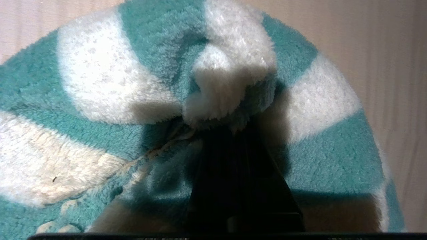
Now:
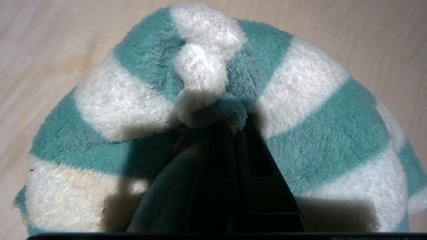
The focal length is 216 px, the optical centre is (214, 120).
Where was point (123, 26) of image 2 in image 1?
out of view
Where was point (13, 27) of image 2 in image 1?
out of view
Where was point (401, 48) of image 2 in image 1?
out of view
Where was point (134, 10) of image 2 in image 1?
out of view
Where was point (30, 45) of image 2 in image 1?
out of view
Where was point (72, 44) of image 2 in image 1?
out of view
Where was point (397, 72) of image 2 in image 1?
out of view
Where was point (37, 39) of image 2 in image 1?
out of view
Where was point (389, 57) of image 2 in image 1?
out of view
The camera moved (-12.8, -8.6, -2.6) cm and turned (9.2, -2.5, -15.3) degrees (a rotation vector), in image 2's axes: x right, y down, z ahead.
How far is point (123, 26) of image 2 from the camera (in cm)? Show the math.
In image 1: out of view, so can't triangulate
Depth by eye ≈ 15.0 cm
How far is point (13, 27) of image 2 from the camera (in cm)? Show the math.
In image 1: out of view, so can't triangulate
Depth by eye ≈ 14.4 cm
